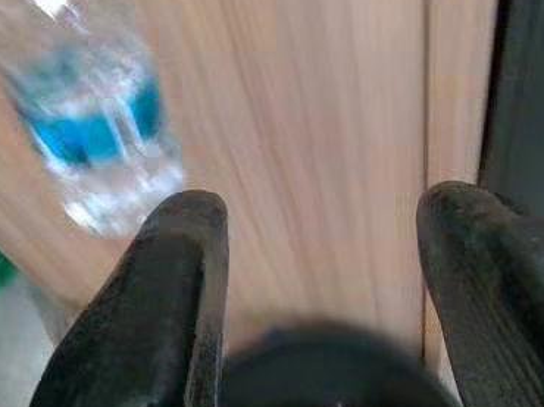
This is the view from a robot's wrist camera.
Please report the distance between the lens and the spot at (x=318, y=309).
Depth: 53.9cm.

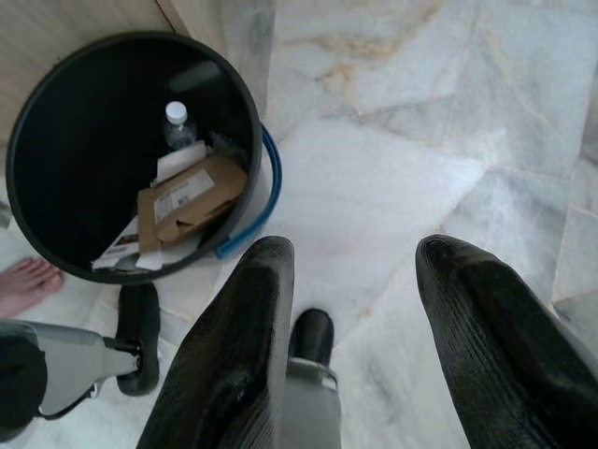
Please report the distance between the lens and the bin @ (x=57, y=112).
Depth: 45.7cm.

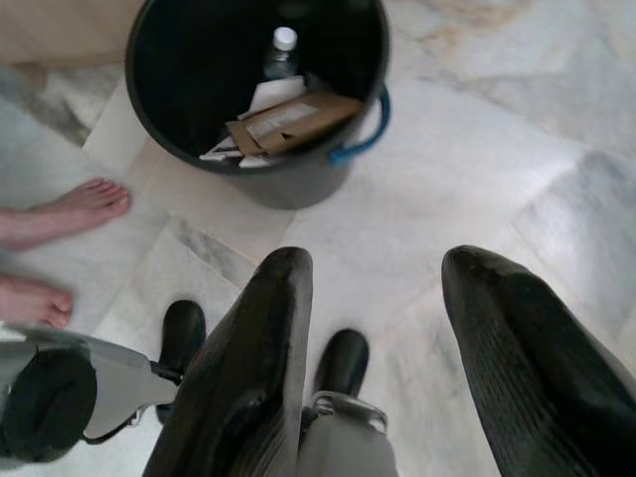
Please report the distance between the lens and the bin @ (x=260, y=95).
Depth: 59.8cm.

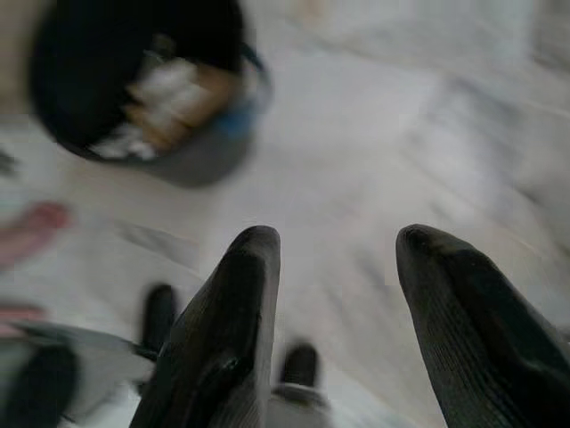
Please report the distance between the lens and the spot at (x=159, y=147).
Depth: 45.0cm.

